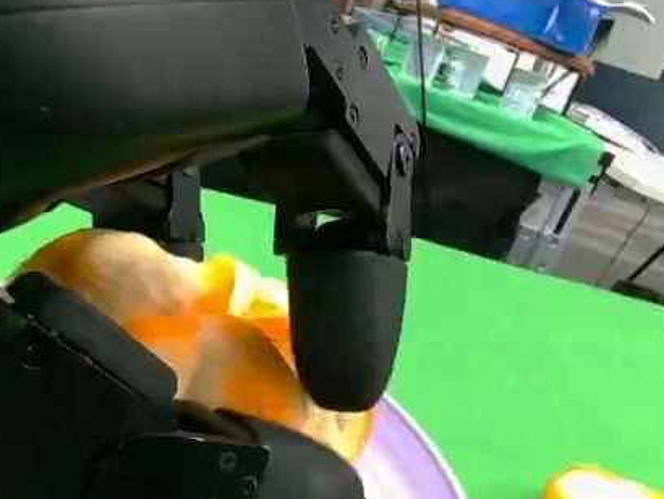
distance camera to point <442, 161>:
0.881 metres.
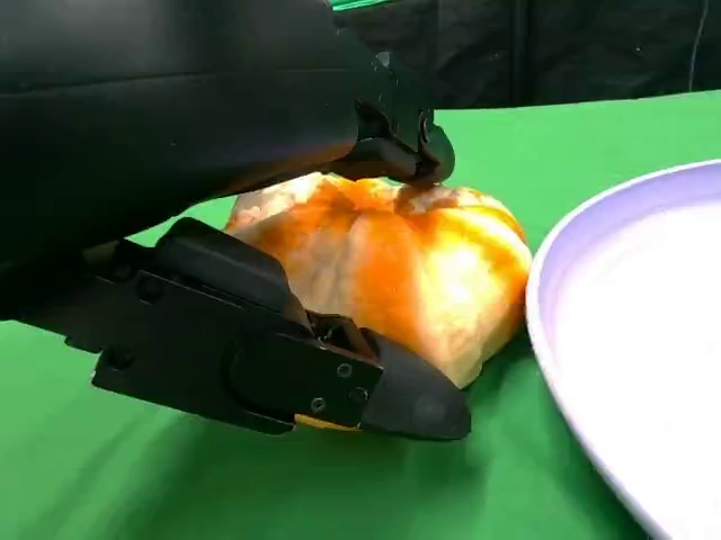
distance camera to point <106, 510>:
0.124 metres.
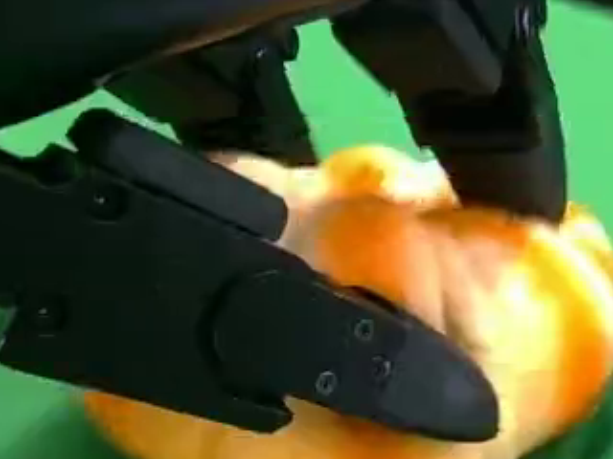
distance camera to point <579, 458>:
0.158 metres.
